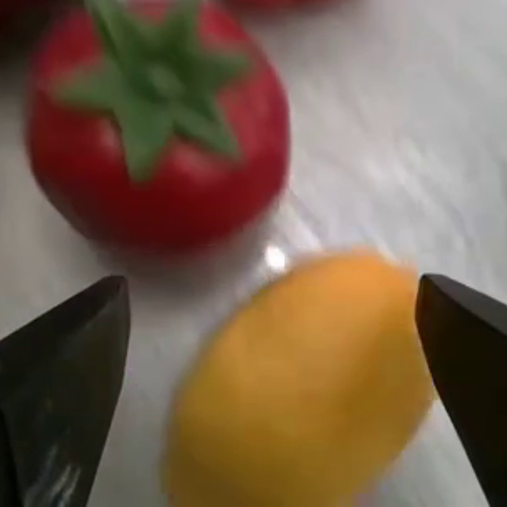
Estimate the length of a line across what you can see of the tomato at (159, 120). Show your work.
Actual span ≈ 5.8 cm
Edge pixels: (30, 111), (286, 129)
Apparent span = √((286 − 30)² + (129 − 111)²) = 257 px
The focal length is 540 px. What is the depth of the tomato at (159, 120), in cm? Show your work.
Depth = focal length × actual span ÷ apparent span = 540 × 5.8 ÷ 257 = 12.2 cm
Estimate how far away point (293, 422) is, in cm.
10.1
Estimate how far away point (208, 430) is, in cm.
10.6
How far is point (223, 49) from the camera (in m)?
0.121
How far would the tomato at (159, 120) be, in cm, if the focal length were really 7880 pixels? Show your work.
Depth = focal length × actual span ÷ apparent span = 7880 × 5.8 ÷ 257 = 177.8 cm
